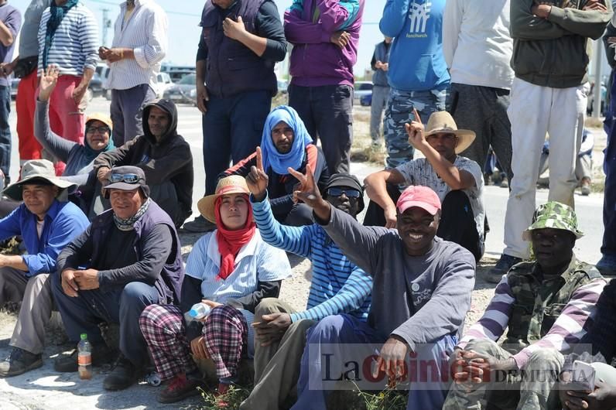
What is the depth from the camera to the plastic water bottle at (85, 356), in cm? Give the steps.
Edges: (83, 333), (85, 379)
Real size across the view ≈ 30.2 cm
Size in the image = √((85 - 83)² + (379 - 333)²) = 46 px
Focal length ≈ 840 px
Distance from the camera = focal length × real size / size in the image = 840 × 30.2 / 46 = 551.5 cm
